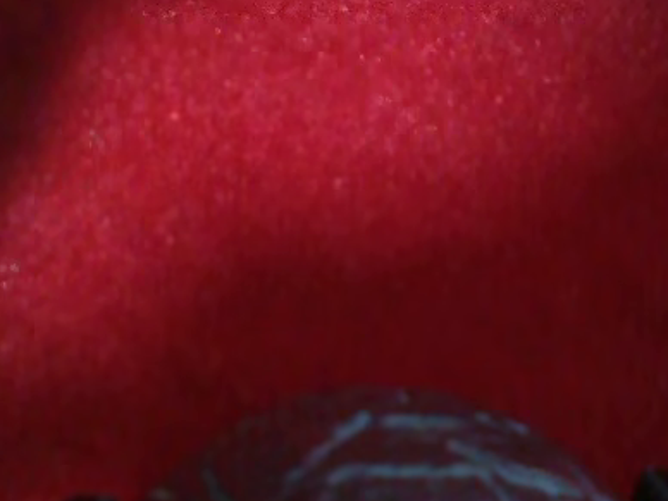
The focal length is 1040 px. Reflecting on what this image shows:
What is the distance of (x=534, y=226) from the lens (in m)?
0.140

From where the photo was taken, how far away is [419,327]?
14.0 cm

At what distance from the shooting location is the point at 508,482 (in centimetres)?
8.7

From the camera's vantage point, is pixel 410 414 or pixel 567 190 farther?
pixel 567 190

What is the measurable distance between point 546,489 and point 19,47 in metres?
0.083

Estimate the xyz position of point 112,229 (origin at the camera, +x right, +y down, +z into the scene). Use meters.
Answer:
(-0.028, -0.003, 0.134)

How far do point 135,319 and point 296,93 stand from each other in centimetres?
3.6

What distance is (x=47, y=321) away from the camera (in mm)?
134

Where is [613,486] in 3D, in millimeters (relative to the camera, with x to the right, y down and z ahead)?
(40, 33, 147)

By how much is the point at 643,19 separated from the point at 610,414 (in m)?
0.054

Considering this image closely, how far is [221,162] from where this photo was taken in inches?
5.27

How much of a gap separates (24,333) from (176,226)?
23 mm

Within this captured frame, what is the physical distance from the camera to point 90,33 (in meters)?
0.130

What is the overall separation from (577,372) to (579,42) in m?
0.045

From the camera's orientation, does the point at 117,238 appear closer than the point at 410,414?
No

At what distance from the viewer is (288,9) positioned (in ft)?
0.434

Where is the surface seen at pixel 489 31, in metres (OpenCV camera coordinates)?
(0.020, -0.028, 0.135)

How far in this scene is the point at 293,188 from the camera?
5.33 inches

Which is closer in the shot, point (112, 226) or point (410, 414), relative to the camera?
point (410, 414)

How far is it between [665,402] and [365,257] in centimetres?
4.7

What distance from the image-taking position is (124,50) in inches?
5.14
